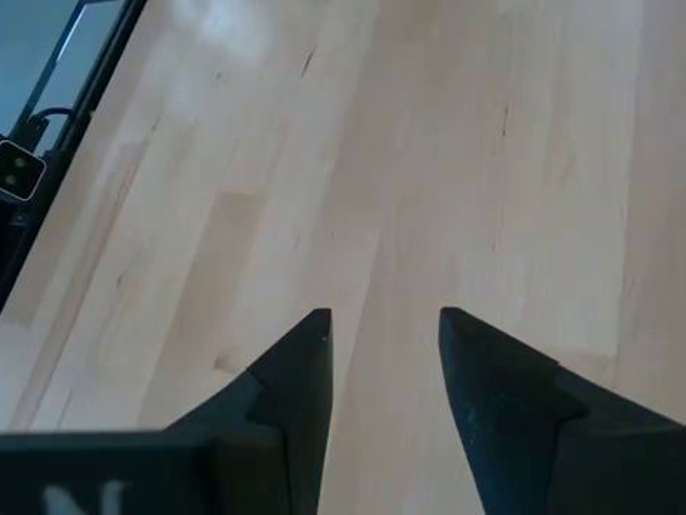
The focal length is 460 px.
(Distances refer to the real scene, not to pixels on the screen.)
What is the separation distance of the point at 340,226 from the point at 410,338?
0.302ft

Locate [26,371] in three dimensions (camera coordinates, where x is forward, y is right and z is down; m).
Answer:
(0.371, -0.255, 0.092)

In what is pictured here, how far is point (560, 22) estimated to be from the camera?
32.0 cm

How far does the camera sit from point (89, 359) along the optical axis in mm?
354

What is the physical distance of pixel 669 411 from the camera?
223 millimetres

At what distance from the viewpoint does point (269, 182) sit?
357mm

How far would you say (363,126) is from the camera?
0.345m

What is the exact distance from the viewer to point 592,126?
0.287 metres

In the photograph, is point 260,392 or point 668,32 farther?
point 668,32

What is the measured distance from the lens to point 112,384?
0.339m

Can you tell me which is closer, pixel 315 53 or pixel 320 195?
pixel 320 195

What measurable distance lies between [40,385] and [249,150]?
246 millimetres

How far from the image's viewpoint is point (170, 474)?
36 mm

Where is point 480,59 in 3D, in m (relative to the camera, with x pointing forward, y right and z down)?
(0.332, 0.099, -0.142)

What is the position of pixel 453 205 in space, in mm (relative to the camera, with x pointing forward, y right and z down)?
(299, 71, -34)

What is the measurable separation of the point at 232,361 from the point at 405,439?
0.412 ft

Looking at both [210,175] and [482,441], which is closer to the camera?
[482,441]

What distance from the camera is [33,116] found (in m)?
0.437

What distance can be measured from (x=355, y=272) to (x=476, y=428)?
0.220 m

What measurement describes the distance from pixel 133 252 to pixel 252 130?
5.45 inches

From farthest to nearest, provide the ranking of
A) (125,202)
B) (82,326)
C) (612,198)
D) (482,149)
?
(125,202) > (82,326) > (482,149) > (612,198)

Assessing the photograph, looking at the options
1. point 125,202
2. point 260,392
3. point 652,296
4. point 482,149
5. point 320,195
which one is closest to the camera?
point 260,392
